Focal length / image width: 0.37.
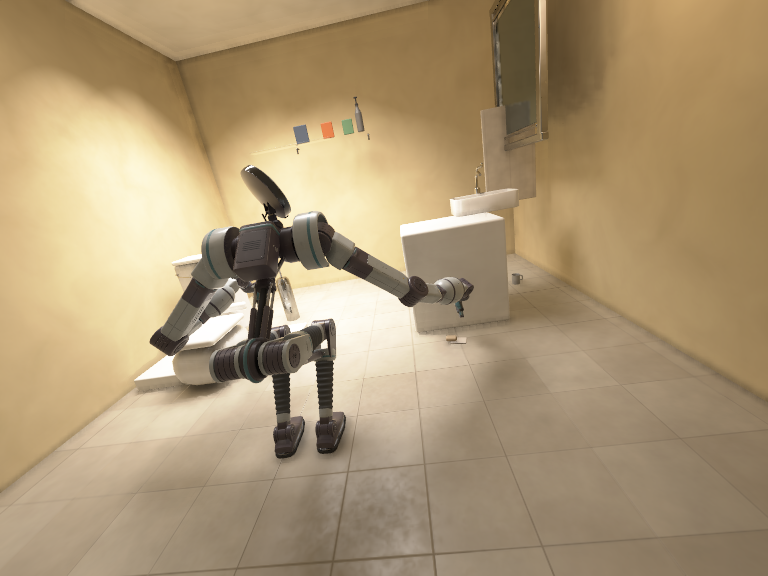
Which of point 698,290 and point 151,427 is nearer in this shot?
point 698,290

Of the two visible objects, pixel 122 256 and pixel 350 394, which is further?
pixel 122 256

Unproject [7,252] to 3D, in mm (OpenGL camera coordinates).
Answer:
(-1920, 181, -1564)

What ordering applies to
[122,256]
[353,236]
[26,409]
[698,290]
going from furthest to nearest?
1. [353,236]
2. [122,256]
3. [26,409]
4. [698,290]

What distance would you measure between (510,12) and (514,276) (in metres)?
1.85

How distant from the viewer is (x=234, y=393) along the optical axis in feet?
6.05

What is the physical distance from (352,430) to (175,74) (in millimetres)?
3781

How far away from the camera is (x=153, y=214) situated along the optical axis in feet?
8.28

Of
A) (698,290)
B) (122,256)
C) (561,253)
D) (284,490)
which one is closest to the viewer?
(284,490)

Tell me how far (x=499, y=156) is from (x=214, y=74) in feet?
9.69

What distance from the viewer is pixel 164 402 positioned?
1887mm

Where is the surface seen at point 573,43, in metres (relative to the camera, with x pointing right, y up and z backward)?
(1.205, 1.555, -1.950)

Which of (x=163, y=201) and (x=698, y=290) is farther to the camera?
(x=163, y=201)

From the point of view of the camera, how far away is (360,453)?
1259mm

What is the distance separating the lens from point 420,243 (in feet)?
6.38

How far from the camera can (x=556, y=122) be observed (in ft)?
7.50

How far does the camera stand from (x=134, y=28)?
2.48 metres

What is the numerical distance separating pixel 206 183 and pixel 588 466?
3.85 m

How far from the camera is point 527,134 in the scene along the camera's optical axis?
7.857 feet

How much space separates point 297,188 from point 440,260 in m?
2.20

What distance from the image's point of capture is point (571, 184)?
2217mm

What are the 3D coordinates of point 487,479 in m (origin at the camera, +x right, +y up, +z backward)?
(0.357, -0.661, -1.059)

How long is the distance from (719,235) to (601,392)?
2.572 feet
